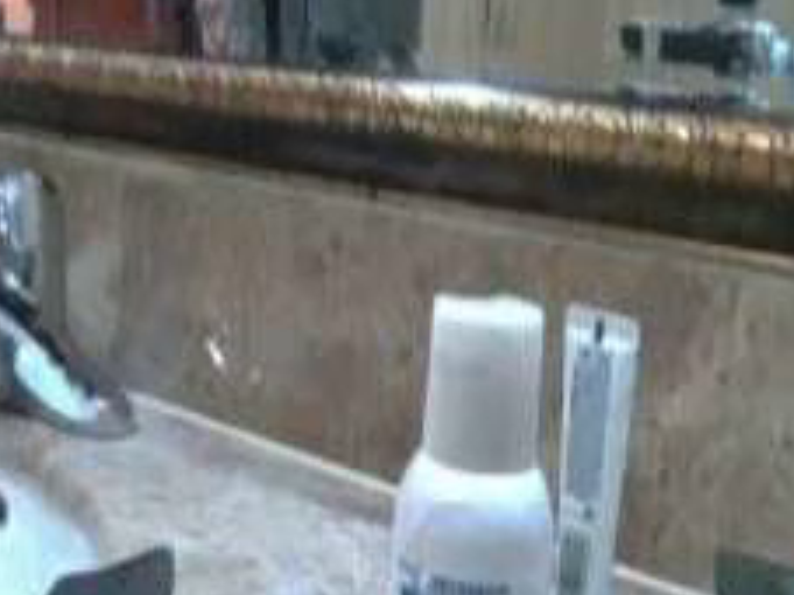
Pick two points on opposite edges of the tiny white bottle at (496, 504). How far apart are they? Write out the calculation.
Actual size ≈ 3.6 cm
Opposite edges: (397, 499), (551, 507)
Size in pixels = sqrt((551 - 397)^2 + (507 - 499)^2) = 154 px
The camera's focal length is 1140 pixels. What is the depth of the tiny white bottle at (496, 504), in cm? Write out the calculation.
Distance from the camera = focal length * actual size / size in pixels = 1140 * 3.6 / 154 = 26.6 cm
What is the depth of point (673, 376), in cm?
56.9
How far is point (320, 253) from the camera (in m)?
0.70
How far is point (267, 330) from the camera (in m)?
0.72
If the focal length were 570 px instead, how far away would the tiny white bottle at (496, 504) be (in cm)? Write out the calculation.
Distance from the camera = focal length * actual size / size in pixels = 570 * 3.6 / 154 = 13.3 cm
